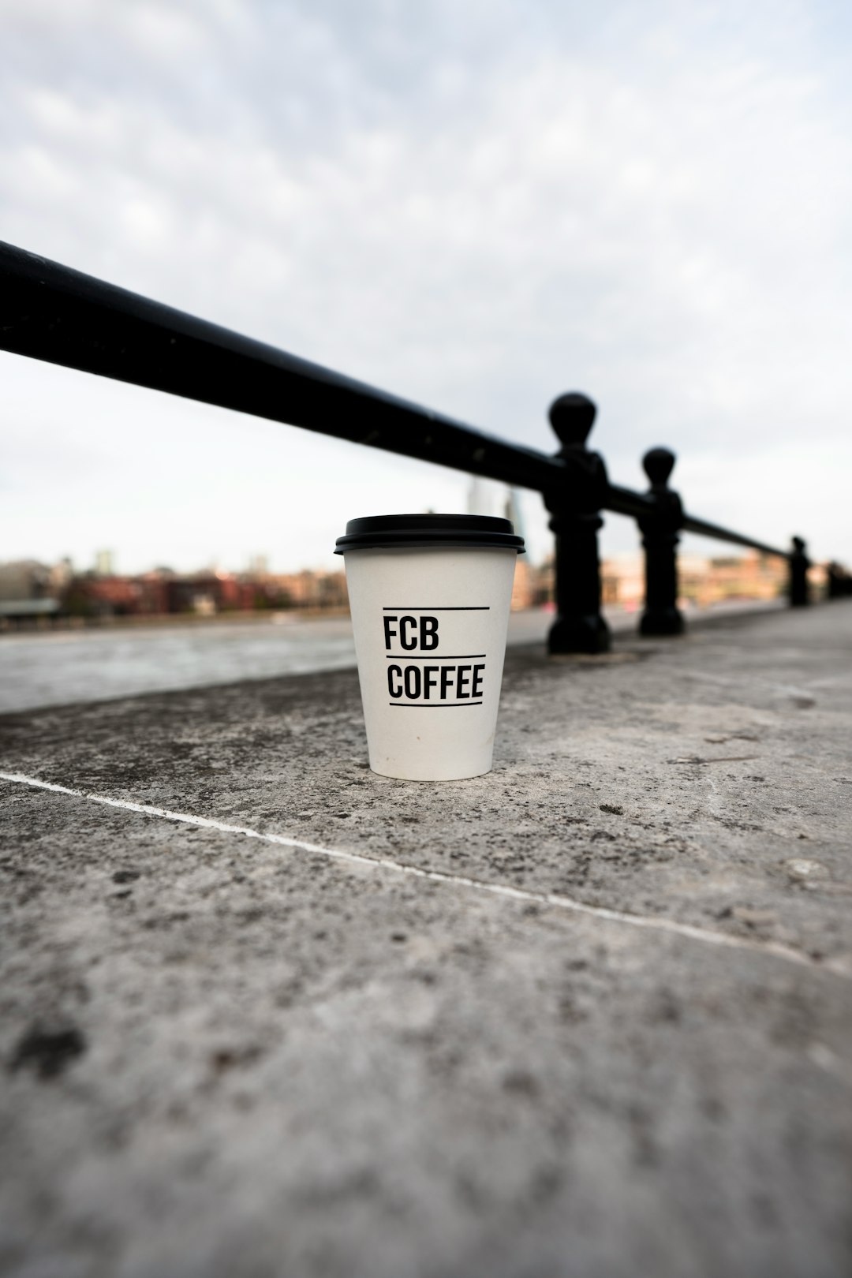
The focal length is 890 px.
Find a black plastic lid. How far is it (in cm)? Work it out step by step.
Location: (428, 532)
Opposite edges: (338, 538), (521, 537)
Span in pixels = √((521 − 338)² + (538 − 537)²) = 183 px
True span ≈ 9.1 cm
Depth = focal length × true span / span in pixels = 890 × 9.1 / 183 = 44.3 cm
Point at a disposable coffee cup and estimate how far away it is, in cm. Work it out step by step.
Location: (429, 638)
Opposite edges: (429, 515), (432, 779)
Span in pixels = √((432 − 429)² + (779 − 515)²) = 264 px
True span ≈ 13.5 cm
Depth = focal length × true span / span in pixels = 890 × 13.5 / 264 = 45.5 cm
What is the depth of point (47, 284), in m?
0.464
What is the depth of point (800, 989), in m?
0.269
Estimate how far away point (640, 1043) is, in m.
0.247
